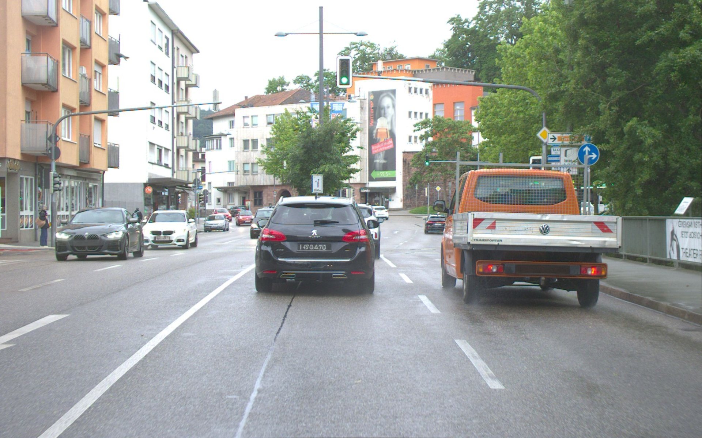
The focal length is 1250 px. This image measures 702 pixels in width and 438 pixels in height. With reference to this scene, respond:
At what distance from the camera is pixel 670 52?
126 feet

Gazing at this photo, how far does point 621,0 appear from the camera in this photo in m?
36.9

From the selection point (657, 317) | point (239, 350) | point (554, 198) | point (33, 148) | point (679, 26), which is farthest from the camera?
point (33, 148)

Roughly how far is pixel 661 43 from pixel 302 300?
927 inches

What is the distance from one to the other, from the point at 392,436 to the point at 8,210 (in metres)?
47.6

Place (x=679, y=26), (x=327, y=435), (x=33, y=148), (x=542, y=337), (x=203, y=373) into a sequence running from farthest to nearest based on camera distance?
(x=33, y=148)
(x=679, y=26)
(x=542, y=337)
(x=203, y=373)
(x=327, y=435)

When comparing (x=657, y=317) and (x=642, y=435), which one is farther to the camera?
(x=657, y=317)

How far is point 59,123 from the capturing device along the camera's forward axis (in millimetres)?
53370

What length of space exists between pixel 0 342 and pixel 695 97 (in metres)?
30.8

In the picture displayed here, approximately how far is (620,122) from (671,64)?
2446 mm

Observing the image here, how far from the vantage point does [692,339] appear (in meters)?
12.7

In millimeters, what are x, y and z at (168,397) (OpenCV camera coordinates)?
(-1283, 1295, 8900)

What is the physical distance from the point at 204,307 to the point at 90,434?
7.64m

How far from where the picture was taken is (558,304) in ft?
55.7

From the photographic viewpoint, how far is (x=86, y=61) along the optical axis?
6003cm

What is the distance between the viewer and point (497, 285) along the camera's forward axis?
53.8 ft

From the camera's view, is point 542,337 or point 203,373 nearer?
point 203,373

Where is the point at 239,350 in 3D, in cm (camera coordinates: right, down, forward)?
(-99, 123, 1142)

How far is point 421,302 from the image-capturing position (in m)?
16.4

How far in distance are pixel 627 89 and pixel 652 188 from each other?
119 inches

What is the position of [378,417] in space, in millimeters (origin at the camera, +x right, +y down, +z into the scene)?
(199, 1340, 8331)

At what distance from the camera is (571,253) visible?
17928 millimetres

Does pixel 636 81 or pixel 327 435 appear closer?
pixel 327 435
